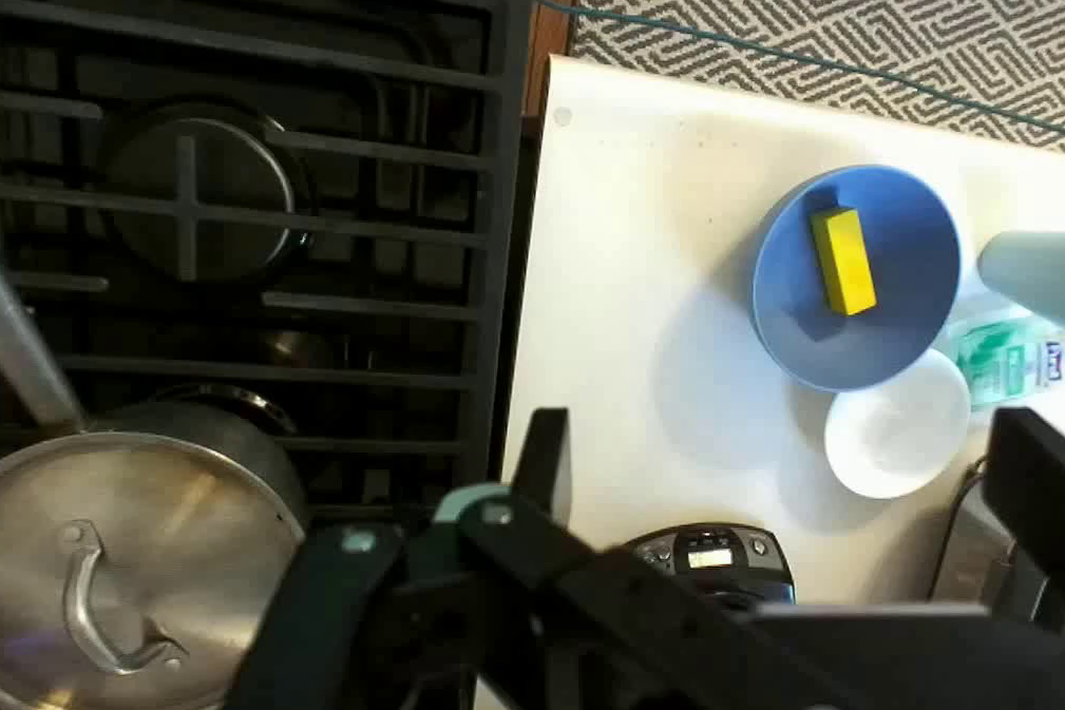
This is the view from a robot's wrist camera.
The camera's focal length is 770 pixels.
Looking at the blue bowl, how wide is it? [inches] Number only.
5.7

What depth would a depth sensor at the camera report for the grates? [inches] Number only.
20.7

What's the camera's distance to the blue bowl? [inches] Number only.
22.6

